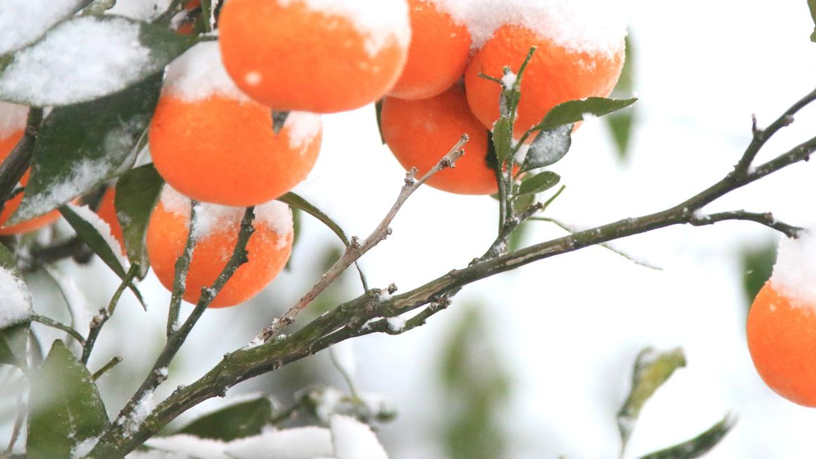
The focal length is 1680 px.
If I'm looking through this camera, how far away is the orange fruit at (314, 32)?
approx. 53.4 centimeters
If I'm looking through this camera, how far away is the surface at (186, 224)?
approx. 74.9 centimeters
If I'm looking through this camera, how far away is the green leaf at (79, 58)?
approx. 60.6 centimeters
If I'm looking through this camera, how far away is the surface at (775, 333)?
approx. 69.4 centimeters
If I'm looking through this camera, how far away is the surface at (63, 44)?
approx. 60.8 centimeters
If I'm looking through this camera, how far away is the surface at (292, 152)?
approx. 62.7 centimeters
